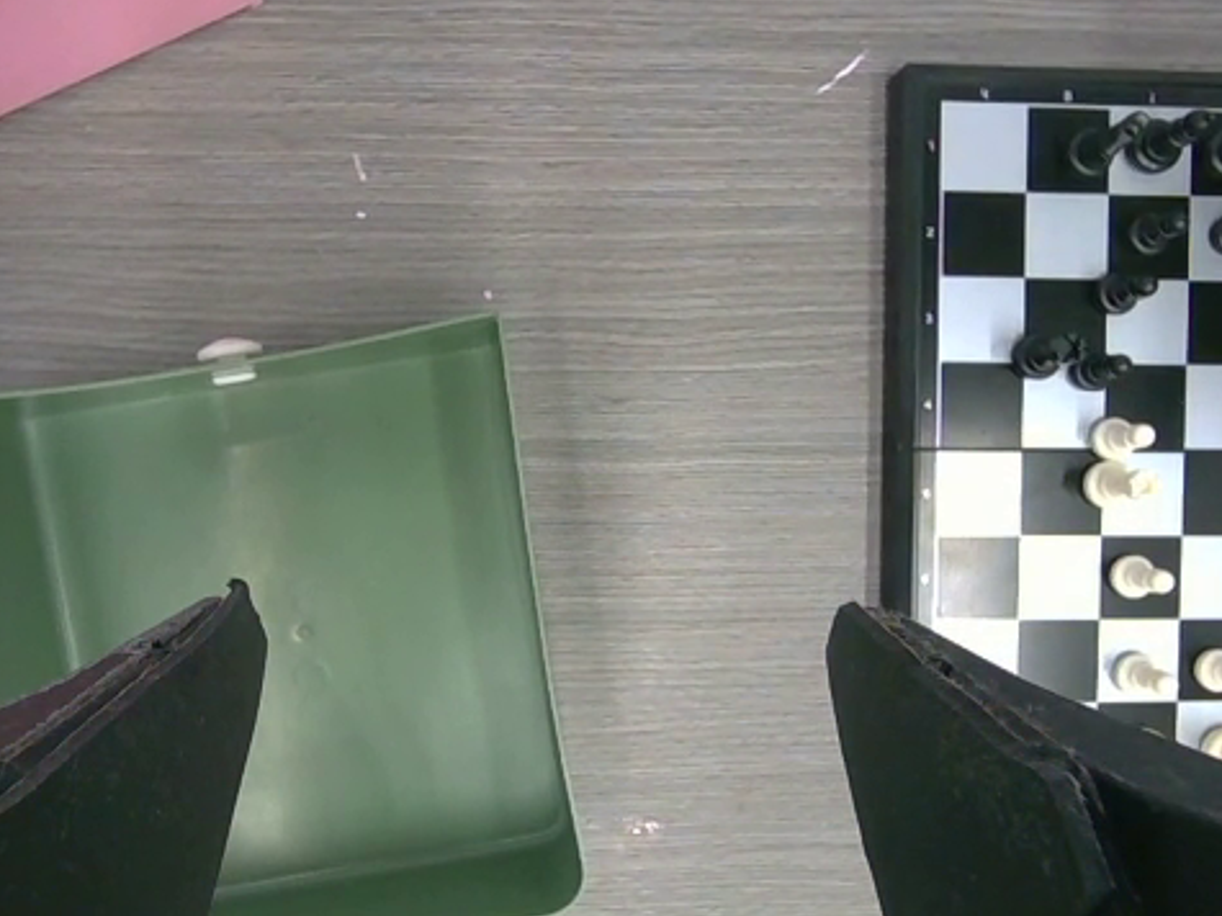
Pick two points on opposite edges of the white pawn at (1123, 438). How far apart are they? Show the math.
Real size ≈ 2.2 cm
Edge pixels: (1089, 438), (1153, 438)
Apparent size = 1153 − 1089 = 64 px
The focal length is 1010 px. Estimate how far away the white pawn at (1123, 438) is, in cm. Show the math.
Depth = focal length × real size / apparent size = 1010 × 2.2 / 64 = 34.7 cm
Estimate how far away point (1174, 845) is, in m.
0.07
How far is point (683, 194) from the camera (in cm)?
38.2
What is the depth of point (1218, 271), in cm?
37.5
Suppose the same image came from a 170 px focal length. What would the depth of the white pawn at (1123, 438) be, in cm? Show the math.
Depth = focal length × real size / apparent size = 170 × 2.2 / 64 = 5.8 cm
